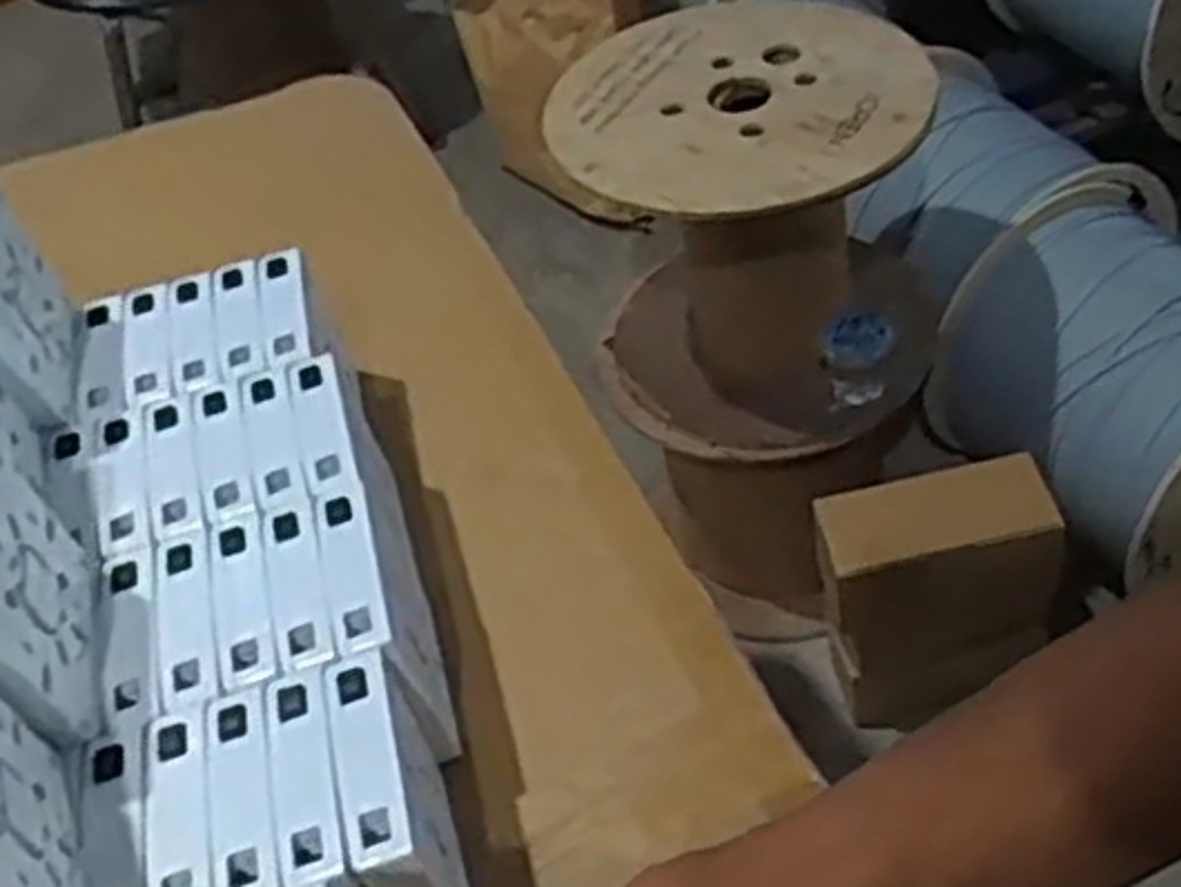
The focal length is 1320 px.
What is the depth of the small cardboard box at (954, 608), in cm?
129.6
